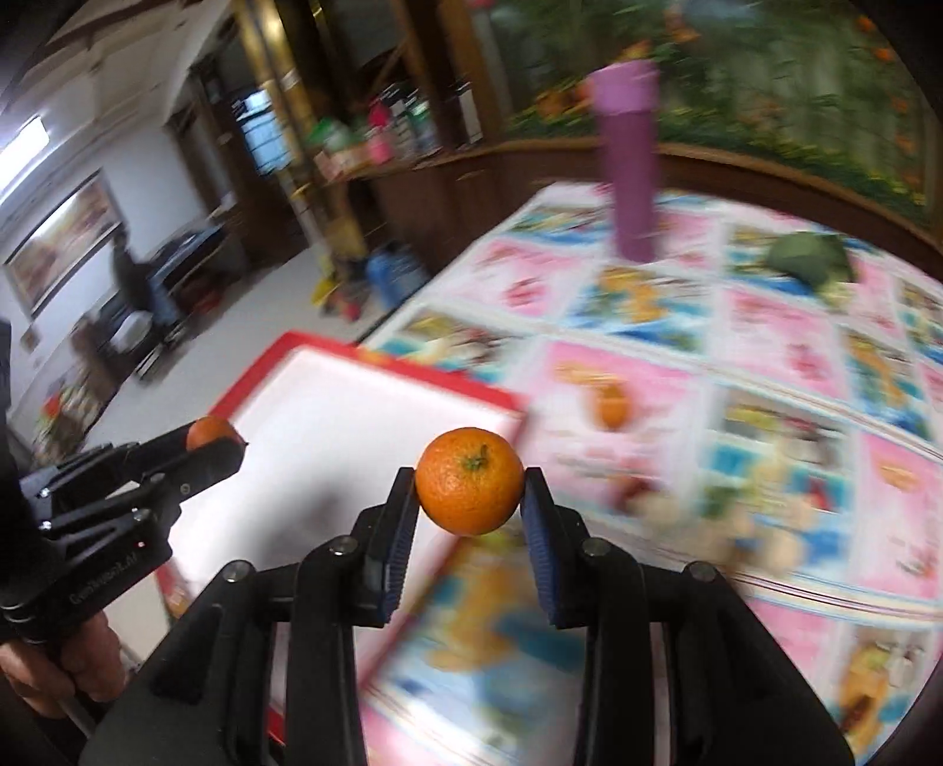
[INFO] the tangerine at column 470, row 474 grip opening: 33 millimetres
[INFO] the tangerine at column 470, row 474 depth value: 104 millimetres
